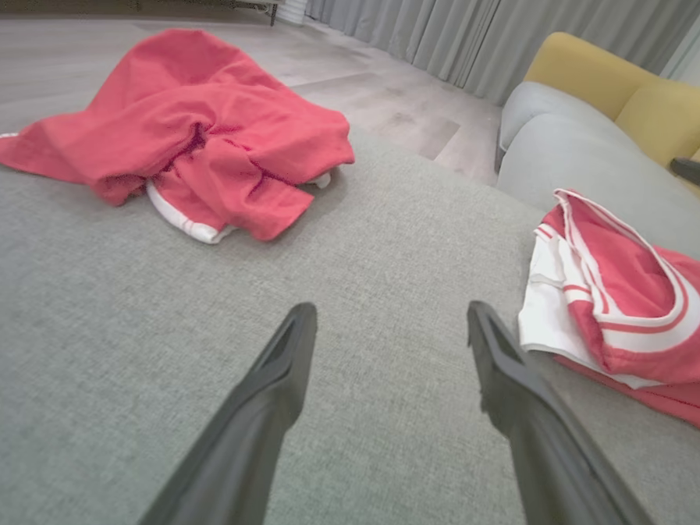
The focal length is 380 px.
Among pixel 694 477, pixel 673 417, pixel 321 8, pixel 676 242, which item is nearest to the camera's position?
pixel 694 477

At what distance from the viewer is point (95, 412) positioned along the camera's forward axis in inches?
5.68

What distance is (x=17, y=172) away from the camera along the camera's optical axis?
0.231 m

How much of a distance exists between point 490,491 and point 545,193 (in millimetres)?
635

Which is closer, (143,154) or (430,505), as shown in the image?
(430,505)

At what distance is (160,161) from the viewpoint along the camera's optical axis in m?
0.225

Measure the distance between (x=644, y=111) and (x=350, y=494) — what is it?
253.0 cm

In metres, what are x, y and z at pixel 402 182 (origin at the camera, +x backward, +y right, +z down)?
(-0.344, 0.048, -0.071)

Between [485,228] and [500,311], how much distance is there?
107 millimetres

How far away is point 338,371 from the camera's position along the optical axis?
6.85 inches

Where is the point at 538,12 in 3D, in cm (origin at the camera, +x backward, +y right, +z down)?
(-294.7, 149.4, -199.5)

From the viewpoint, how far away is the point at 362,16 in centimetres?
346.9

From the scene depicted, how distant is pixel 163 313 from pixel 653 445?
0.833 ft

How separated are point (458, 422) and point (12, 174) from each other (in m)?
0.276

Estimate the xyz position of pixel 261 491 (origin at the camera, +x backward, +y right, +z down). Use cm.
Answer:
(-6.8, -1.6, 4.1)

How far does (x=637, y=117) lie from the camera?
1957 millimetres

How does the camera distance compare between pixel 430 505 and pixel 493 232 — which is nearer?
pixel 430 505

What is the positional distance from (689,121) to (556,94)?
2.326 ft

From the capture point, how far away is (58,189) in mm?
225

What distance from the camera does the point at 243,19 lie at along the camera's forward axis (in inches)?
103.26

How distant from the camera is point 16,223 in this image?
0.200 meters

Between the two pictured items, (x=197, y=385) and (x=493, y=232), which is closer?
(x=197, y=385)

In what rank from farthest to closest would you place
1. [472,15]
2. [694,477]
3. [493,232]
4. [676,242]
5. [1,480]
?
[472,15] > [676,242] > [493,232] > [694,477] > [1,480]
